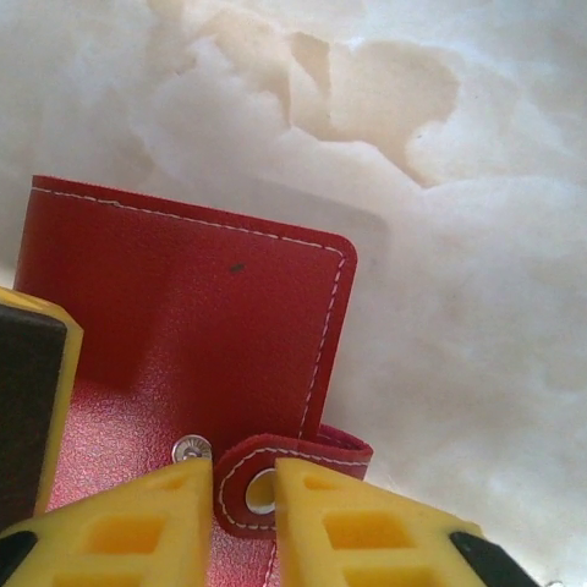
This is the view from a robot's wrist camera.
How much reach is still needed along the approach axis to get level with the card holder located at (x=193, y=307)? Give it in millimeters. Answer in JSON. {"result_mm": 22}
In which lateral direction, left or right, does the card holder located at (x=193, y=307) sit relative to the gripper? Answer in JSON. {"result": "left"}
